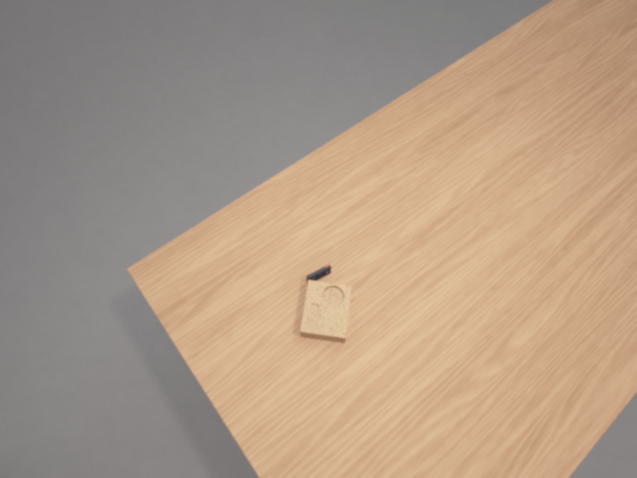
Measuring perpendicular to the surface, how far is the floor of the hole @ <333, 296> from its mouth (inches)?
0.3
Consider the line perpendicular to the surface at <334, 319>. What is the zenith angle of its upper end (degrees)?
0
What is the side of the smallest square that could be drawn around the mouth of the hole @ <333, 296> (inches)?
1.7
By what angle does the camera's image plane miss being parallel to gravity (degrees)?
63
